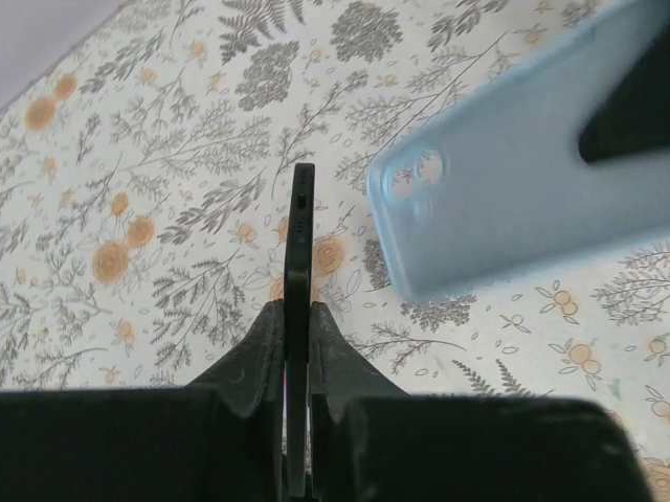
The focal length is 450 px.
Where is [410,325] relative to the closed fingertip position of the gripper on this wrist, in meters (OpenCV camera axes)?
(0.065, 0.033, 0.174)

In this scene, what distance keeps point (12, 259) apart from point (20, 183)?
0.082 m

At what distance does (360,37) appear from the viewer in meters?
0.381

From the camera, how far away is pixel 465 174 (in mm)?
179

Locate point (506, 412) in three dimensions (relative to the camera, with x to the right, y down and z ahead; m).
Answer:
(0.013, 0.012, 0.034)

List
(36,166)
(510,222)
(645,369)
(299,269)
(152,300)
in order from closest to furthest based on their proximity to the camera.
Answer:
(299,269) < (510,222) < (645,369) < (152,300) < (36,166)

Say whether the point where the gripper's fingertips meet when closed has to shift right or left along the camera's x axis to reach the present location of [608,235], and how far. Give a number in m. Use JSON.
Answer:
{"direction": "right", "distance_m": 0.092}

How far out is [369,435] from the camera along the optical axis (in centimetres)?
3.3

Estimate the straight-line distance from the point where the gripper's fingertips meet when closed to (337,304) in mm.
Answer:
192

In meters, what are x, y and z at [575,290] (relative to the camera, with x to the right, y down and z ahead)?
(0.157, 0.026, 0.303)

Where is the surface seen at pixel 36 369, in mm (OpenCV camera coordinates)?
(-276, 110, 394)

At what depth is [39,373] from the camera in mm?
392

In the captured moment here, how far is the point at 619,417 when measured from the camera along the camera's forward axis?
0.926 feet

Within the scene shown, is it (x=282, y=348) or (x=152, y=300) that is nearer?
(x=282, y=348)

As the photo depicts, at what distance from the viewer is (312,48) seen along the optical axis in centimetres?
39.1

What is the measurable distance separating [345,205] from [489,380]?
16.1cm

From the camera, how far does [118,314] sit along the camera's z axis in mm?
384

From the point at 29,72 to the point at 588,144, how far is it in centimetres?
55.7

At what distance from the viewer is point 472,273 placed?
186 millimetres

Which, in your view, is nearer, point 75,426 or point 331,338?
point 75,426

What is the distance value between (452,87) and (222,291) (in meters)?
0.242

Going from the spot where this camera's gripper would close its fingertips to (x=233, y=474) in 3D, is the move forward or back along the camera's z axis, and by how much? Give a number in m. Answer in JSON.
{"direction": "back", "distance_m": 0.100}

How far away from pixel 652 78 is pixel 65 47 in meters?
0.540

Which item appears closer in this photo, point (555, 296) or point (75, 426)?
point (75, 426)

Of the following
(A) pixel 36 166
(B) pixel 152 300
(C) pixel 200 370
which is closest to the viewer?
(C) pixel 200 370

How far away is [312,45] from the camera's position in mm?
392

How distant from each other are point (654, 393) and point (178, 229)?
362 millimetres
